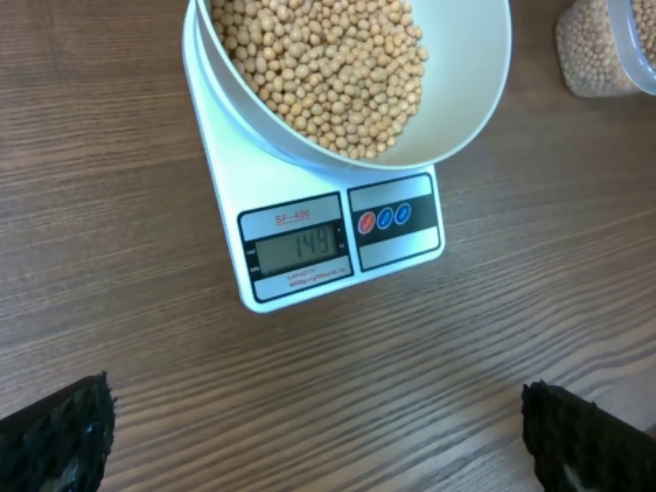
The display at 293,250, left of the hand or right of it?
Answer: Left.
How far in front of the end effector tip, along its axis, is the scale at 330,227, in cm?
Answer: Approx. 18.5 cm.
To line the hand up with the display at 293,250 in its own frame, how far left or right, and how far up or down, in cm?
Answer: 2.2 cm to the left, 4.9 cm down.
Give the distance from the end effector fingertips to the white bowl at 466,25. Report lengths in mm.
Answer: Approx. 242 mm.
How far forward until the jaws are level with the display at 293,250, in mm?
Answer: Approx. 171 mm.
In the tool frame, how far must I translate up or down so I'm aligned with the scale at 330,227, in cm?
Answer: 4.0 cm down.
